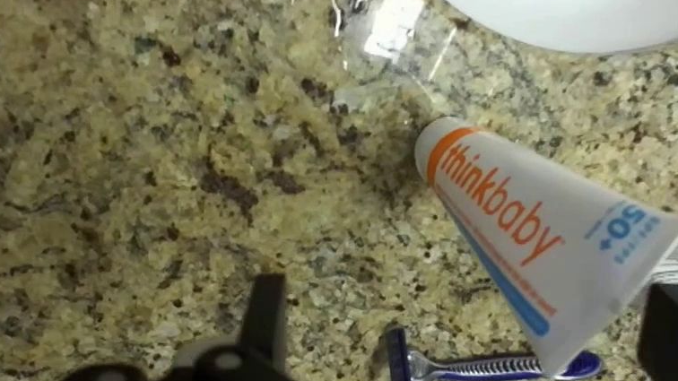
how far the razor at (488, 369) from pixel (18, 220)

I'd say 9.8 inches.

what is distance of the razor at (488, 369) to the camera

The razor at (488, 369) sits about 14.0 inches away.

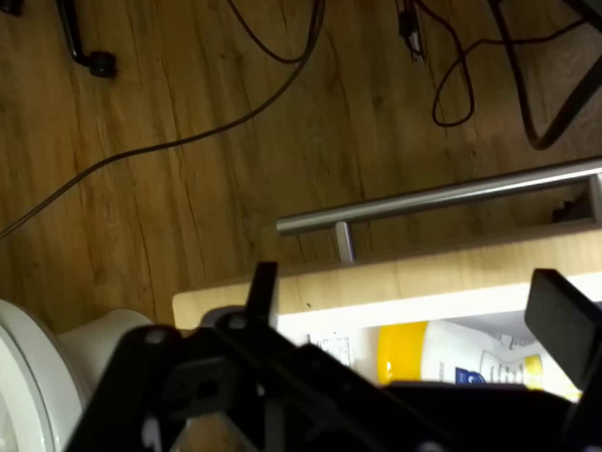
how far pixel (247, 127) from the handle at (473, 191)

I'd say 37.6 inches.

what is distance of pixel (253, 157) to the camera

Pixel (253, 157) sits about 44.6 inches away.

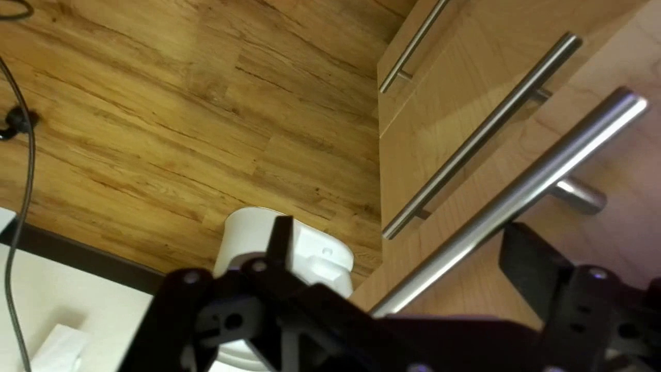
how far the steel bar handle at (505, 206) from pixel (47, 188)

I'd say 59.8 inches.

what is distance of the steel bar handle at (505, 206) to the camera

The steel bar handle at (505, 206) sits about 6.4 inches away.

